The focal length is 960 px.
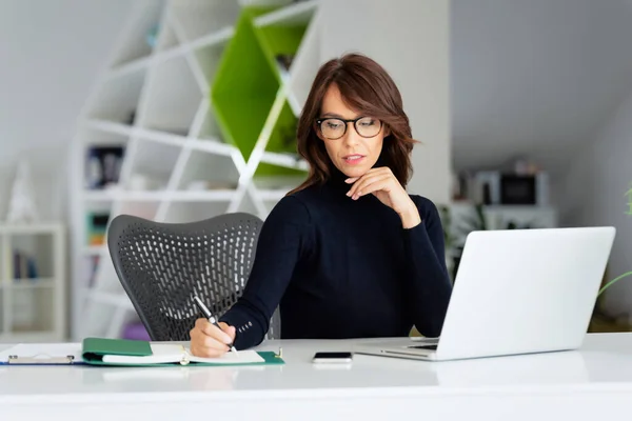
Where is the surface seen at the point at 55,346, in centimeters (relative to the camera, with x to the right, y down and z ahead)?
(-50, 26, 186)

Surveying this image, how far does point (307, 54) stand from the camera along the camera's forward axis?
16.5ft

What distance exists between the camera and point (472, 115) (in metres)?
7.50

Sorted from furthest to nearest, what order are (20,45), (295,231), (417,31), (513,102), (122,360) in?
(513,102) → (20,45) → (417,31) → (295,231) → (122,360)

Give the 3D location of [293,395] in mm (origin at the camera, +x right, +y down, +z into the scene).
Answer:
(-33, 266, 1377)

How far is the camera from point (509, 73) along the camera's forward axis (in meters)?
7.07

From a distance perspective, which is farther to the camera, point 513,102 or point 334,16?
point 513,102

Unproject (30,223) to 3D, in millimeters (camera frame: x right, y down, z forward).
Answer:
(-1932, 89, 6477)

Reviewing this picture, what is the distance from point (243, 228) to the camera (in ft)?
8.54

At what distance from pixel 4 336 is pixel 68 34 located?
2033 mm

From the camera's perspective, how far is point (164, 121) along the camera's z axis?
5988mm

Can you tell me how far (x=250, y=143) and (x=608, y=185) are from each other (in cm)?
281

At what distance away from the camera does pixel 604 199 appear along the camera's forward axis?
22.7 feet

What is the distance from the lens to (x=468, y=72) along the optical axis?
7.10 metres

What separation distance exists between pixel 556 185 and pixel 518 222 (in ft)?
1.68

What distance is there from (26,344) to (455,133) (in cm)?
608

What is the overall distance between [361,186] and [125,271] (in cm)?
73

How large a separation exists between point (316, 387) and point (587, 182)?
20.6ft

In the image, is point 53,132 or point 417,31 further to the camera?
point 53,132

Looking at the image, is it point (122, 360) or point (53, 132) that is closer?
point (122, 360)

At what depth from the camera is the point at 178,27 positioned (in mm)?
5742

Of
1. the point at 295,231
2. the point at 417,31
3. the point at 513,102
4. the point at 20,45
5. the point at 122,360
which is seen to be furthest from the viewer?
the point at 513,102

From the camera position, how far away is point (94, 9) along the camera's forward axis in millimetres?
5965
